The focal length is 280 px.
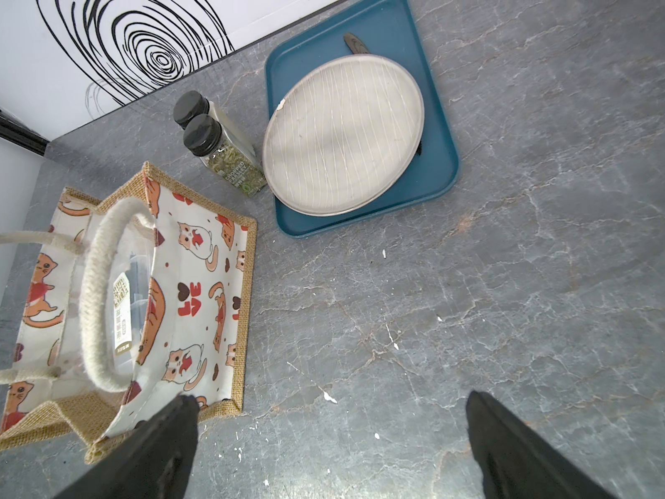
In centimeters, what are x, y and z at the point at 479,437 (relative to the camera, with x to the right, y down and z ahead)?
(4.7, 5.6, 8.9)

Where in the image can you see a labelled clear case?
[123, 319]

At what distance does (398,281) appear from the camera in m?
0.29

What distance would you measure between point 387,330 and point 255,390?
0.538 ft

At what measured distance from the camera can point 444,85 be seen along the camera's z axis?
1.079ft

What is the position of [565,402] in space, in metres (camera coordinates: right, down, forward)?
(0.185, 0.113, 0.221)

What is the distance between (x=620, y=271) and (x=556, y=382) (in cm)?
10.0

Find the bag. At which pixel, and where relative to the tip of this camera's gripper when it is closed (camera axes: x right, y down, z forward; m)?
(200, 268), offset (-0.129, -0.033, 0.177)

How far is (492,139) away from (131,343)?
0.40 metres

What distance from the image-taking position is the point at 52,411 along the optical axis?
0.22m

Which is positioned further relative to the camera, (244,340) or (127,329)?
(244,340)

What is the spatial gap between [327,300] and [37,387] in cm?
27.6

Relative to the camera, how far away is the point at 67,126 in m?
0.67

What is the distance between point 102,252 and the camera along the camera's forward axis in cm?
13.1

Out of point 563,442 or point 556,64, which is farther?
point 556,64

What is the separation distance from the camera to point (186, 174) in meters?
0.46

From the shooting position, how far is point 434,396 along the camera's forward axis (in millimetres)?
254

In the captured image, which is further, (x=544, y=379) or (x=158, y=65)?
(x=158, y=65)

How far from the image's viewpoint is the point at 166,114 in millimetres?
519
